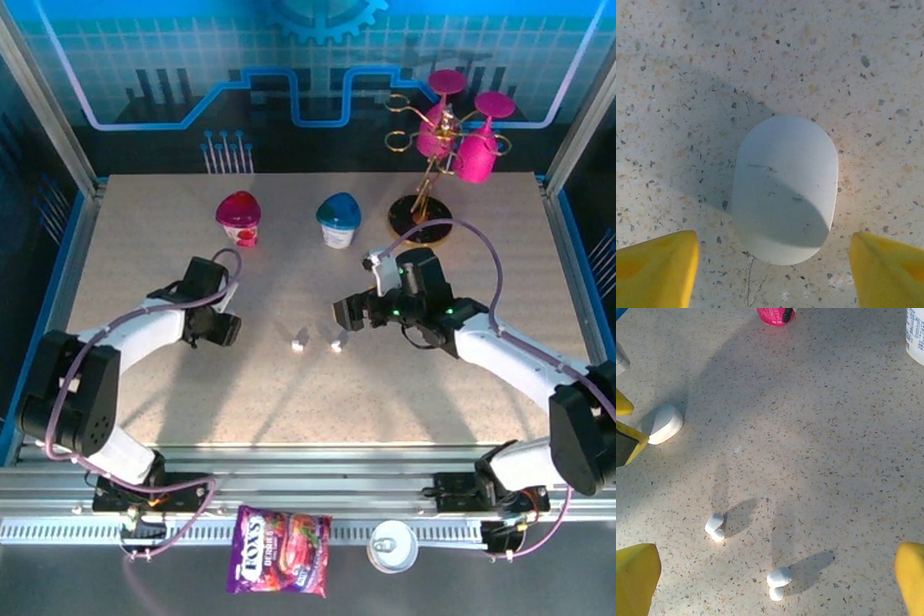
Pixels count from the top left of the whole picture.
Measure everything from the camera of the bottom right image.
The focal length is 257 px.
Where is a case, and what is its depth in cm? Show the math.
Location: (662, 422)
Endpoints: (650, 410), (671, 436)
Size in pixels = sqrt((671 - 650)^2 + (436 - 410)^2) = 33 px
Physical size: about 4.4 cm
Depth = focal length * physical size / size in pixels = 257 * 4.4 / 33 = 34.3 cm
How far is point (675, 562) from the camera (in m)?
0.26
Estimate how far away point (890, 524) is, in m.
0.21
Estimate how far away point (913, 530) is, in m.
0.20
